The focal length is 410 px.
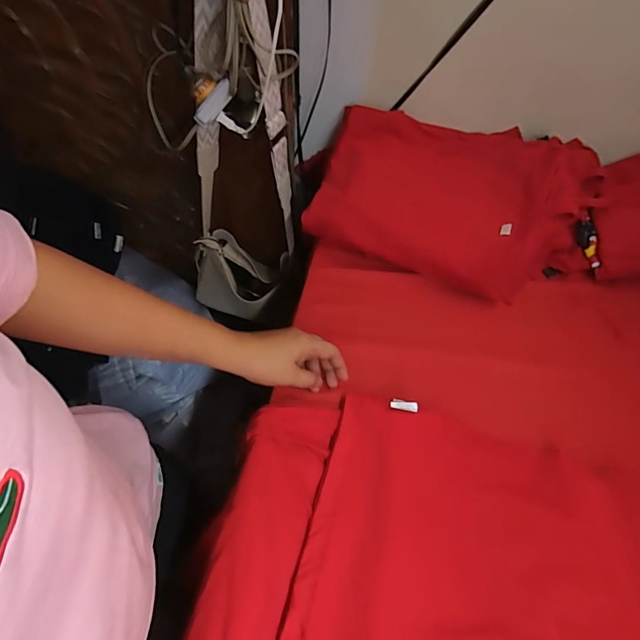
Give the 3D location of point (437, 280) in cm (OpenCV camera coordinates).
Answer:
(18.2, -6.1, 62.4)

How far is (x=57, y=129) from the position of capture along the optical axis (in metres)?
0.736

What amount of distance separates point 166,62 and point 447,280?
0.530 meters

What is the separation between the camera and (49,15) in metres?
0.568

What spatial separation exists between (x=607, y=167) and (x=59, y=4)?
87.1cm

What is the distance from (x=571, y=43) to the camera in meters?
0.606

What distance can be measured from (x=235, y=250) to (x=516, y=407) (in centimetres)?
62.0

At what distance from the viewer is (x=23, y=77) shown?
2.143ft

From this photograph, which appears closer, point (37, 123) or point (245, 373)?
point (245, 373)

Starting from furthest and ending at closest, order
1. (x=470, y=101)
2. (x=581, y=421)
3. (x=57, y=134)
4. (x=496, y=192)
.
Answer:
(x=57, y=134) > (x=470, y=101) > (x=496, y=192) > (x=581, y=421)

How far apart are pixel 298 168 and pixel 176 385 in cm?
54.5

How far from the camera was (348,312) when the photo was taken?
61.7 cm

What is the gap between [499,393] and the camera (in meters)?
0.558

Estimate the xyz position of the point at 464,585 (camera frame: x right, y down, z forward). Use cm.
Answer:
(15.1, 27.8, 42.3)

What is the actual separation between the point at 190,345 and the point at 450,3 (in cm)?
62.5

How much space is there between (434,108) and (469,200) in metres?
0.191

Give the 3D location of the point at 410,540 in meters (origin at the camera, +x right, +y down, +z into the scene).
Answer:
(0.100, 0.244, 0.448)

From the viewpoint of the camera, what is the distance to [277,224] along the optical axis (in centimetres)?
90.1

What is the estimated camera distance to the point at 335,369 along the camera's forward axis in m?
0.534

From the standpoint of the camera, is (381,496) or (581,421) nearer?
(381,496)

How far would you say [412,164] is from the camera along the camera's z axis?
0.667 m

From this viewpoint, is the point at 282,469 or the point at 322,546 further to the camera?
the point at 282,469

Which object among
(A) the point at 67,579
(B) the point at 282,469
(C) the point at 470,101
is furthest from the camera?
(C) the point at 470,101
